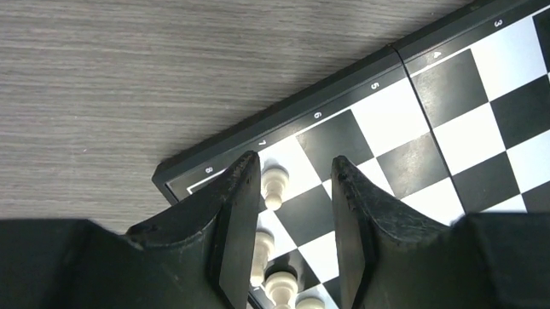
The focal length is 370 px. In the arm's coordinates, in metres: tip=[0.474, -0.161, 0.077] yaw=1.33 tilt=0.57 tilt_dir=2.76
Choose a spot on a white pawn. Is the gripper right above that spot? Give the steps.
White pawn: at (263, 238)
Where the gripper would land: (288, 127)
Gap right in the picture ~ -0.015 m
Gap up in the picture ~ -0.064 m
Picture right, in the arm's axes = (cos(yaw), sin(yaw)) = (cos(1.33), sin(1.33)) = (0.238, 0.971)
Picture up, in the arm's axes = (-sin(yaw), cos(yaw)) = (-0.971, 0.238)
Move = gap right * picture right + gap up * picture up = -0.015 * (0.238, 0.971) + (-0.064) * (-0.971, 0.238) = (0.059, -0.030) m
New position = tip + move = (0.474, -0.161) + (0.059, -0.030) = (0.533, -0.191) m
Distance to move = sqrt(0.059**2 + (-0.030)**2) = 0.066 m
Lined up (within 0.02 m)? 0.066 >= 0.02, so no
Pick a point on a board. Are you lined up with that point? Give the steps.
Board: at (457, 117)
Where the gripper would land: (288, 127)
Gap right in the picture ~ 0.087 m
Gap up in the picture ~ 0.004 m
Picture right, in the arm's axes = (cos(yaw), sin(yaw)) = (cos(1.33), sin(1.33)) = (0.238, 0.971)
Picture up, in the arm's axes = (-sin(yaw), cos(yaw)) = (-0.971, 0.238)
Move = gap right * picture right + gap up * picture up = 0.087 * (0.238, 0.971) + 0.004 * (-0.971, 0.238) = (0.017, 0.085) m
New position = tip + move = (0.474, -0.161) + (0.017, 0.085) = (0.491, -0.076) m
Distance to move = sqrt(0.017**2 + 0.085**2) = 0.087 m
Lined up (within 0.02 m)? 0.087 >= 0.02, so no
